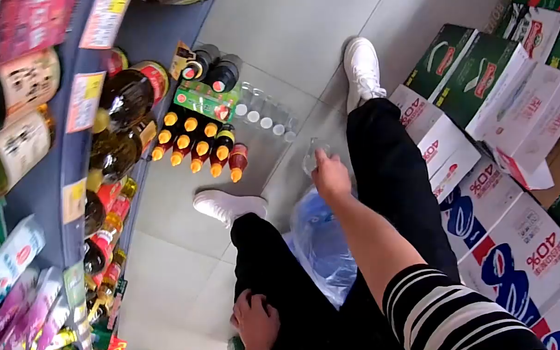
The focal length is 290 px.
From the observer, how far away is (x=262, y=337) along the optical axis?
0.483 meters

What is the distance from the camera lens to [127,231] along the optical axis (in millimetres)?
905

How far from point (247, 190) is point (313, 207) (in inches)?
9.73

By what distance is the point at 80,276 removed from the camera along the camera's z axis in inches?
16.80

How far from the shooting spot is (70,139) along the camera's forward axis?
10.45 inches

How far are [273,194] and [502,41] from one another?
1.034 m

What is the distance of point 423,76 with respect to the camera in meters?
0.728

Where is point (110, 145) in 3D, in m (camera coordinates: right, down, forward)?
(-0.344, -0.060, 0.504)

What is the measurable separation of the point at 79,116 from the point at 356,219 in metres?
0.403

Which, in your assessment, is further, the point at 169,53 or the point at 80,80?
the point at 169,53

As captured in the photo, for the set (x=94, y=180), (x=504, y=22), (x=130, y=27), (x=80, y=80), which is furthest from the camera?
(x=504, y=22)

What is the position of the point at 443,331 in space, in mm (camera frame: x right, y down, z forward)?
(135, 129, 181)

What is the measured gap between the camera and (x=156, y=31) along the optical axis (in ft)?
2.062

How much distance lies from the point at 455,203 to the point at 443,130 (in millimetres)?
233

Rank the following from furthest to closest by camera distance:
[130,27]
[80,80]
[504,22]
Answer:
[504,22] → [130,27] → [80,80]

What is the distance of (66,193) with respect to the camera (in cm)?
30.3

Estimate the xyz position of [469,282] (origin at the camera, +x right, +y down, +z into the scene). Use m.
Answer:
(0.474, 0.269, 0.557)

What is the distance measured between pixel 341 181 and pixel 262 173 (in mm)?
465

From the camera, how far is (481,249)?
575 millimetres

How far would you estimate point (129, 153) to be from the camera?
21.17 inches

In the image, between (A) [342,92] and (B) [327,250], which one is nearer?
(B) [327,250]

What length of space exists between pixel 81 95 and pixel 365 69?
69.1 cm

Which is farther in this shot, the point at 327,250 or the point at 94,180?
the point at 327,250
